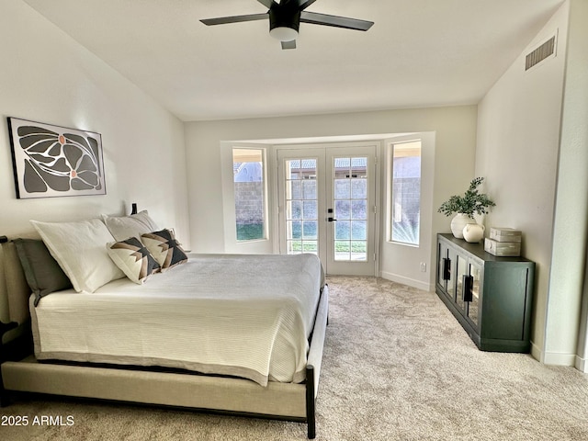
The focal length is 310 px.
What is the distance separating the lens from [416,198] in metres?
4.18

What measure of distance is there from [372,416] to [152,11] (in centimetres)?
317

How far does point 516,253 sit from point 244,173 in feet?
11.4

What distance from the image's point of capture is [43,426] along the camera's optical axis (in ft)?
6.19

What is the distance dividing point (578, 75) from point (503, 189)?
1.14 meters

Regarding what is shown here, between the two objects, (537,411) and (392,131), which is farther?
(392,131)

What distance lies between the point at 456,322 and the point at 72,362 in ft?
10.8

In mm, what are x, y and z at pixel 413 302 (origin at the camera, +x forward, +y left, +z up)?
(3705, -1416, -971)

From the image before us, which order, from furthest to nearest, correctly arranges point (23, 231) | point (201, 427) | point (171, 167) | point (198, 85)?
point (171, 167) → point (198, 85) → point (23, 231) → point (201, 427)

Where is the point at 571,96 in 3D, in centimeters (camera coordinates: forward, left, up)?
(218, -193, 86)

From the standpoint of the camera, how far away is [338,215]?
187 inches

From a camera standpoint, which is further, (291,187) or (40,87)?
(291,187)

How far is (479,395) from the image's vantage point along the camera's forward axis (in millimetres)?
2088

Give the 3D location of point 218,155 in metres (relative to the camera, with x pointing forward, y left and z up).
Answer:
(4.51, 1.09, 0.93)

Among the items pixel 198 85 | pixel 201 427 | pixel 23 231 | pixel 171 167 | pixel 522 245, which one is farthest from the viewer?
pixel 171 167

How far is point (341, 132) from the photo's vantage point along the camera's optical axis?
416cm

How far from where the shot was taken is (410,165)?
4.21m

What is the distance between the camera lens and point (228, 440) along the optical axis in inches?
69.3

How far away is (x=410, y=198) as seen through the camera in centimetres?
425

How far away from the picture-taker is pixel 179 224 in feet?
14.5

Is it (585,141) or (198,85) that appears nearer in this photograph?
(585,141)

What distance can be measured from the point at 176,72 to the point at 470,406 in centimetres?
375

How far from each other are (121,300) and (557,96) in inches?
130
